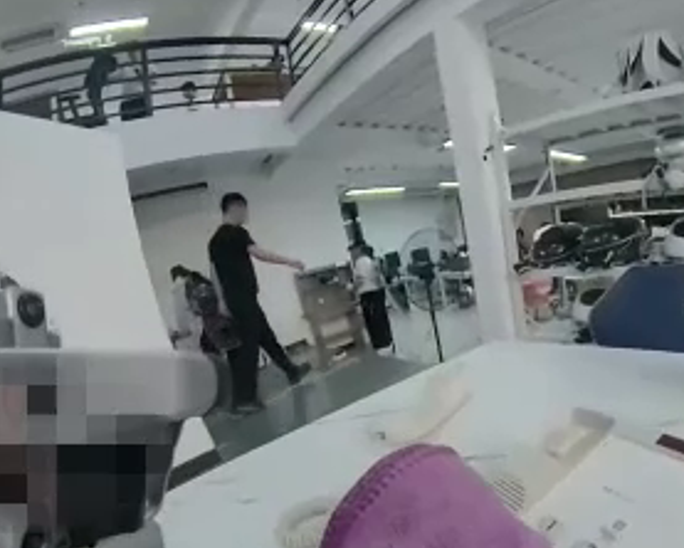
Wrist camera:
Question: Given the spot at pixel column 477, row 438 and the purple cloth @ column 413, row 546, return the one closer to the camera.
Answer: purple cloth @ column 413, row 546

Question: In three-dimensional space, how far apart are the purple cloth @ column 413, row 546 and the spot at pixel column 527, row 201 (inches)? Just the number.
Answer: 93.6

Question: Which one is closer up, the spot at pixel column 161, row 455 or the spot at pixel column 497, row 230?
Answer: spot at pixel column 161, row 455

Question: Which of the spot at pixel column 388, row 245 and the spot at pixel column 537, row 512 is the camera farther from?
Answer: spot at pixel column 388, row 245

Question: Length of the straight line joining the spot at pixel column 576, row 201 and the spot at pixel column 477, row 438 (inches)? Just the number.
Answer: 80.8

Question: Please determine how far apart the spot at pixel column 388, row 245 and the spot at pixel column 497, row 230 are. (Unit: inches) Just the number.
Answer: 123.8

